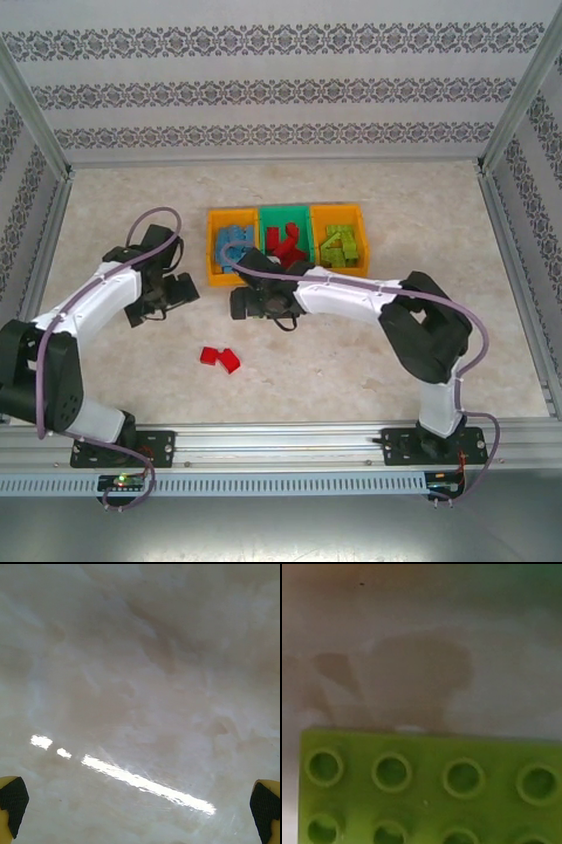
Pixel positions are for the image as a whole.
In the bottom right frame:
How far into the scene is the lime green brick at (x=434, y=814), counting from the camera?
Approximately 120 mm
Give the depth of pixel (x=435, y=600) relative to the camera.
Approximately 121 mm
Measure the lime green brick at (x=434, y=814) to pixel (x=437, y=708), straight line.
Approximately 26 mm
Camera distance of pixel (x=437, y=708)?
Approximately 124 mm
